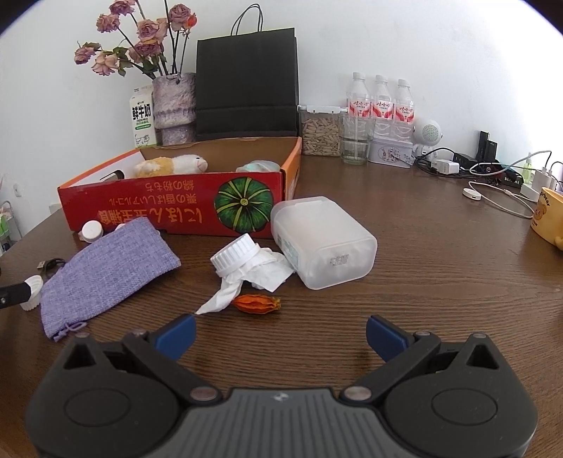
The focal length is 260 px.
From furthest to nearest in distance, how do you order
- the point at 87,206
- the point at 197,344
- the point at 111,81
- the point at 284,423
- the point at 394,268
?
the point at 111,81
the point at 87,206
the point at 394,268
the point at 197,344
the point at 284,423

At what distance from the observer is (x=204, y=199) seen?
24.9cm

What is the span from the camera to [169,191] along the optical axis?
0.810 ft

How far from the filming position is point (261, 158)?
0.441 meters

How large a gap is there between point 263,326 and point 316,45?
70.8 cm

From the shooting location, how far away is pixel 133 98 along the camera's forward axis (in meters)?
0.564

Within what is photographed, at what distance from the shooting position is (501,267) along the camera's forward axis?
21.9 centimetres

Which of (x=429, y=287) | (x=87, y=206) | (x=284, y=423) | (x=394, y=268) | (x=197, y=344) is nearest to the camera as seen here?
(x=284, y=423)

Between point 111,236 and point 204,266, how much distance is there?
0.111 m

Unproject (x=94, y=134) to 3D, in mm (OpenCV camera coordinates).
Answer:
(-708, -454, 721)

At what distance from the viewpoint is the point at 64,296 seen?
17.3 cm

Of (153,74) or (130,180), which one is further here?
(153,74)

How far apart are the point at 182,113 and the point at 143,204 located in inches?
17.94

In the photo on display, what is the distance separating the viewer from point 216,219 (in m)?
0.262

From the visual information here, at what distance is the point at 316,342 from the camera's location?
0.162 meters

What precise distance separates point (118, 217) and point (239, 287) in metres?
0.205

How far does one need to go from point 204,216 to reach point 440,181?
1.595ft

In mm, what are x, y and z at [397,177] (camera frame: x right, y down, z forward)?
(231, -154, 475)

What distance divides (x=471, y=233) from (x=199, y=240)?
1.124 ft

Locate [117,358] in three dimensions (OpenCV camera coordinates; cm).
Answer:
(-5.7, 3.6, 7.2)

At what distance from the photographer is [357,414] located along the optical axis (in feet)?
0.156

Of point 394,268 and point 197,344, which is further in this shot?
point 394,268

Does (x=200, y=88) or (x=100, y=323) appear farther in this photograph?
(x=200, y=88)
